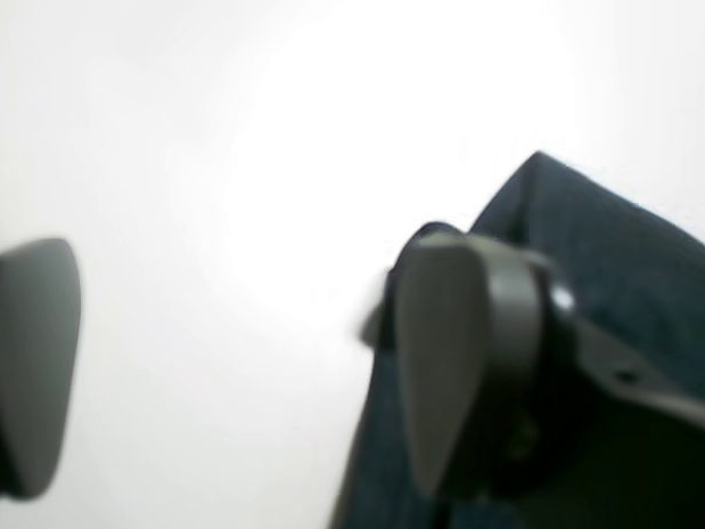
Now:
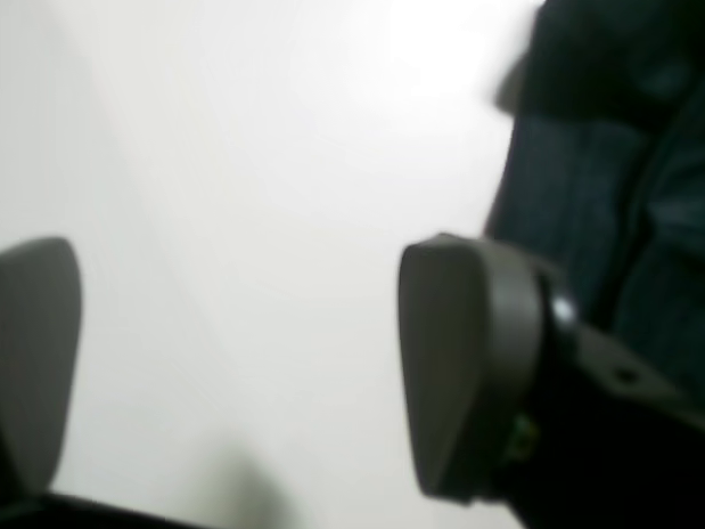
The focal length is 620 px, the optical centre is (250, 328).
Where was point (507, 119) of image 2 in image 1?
[368, 350]
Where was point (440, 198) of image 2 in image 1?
[316, 413]
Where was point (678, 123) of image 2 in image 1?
hidden
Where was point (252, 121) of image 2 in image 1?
[165, 342]
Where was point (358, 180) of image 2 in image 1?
[250, 395]
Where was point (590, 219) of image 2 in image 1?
hidden
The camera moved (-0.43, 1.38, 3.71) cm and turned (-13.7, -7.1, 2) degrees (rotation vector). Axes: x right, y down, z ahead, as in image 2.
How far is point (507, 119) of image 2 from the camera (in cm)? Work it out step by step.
Match in image 1: (368, 350)
Lens distortion: small
With the camera's turn undone = (368, 350) rotated by (13.7, 7.1, -2) degrees = (452, 192)
Shift in y = 192 − 119 = 73 px
Pixels from centre = 192 − 328 = -136 px
Depth = (focal length × move down − pixels from centre × move ahead) / shift = (620 × 1.38 − (-136) × 3.71) / 73 = (855.6 − (-504.56)) / 73 = 1360.16 / 73 = 18.6 cm
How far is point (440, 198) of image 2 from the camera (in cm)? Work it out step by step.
Match in image 1: (316, 413)
Lens distortion: small
With the camera's turn undone = (316, 413) rotated by (13.7, 7.1, -2) degrees = (395, 260)
Shift in y = 260 − 198 = 62 px
Pixels from centre = 260 − 328 = -68 px
Depth = (focal length × move down − pixels from centre × move ahead) / shift = (620 × 1.38 − (-68) × 3.71) / 62 = (855.6 − (-252.28)) / 62 = 1107.88 / 62 = 17.9 cm
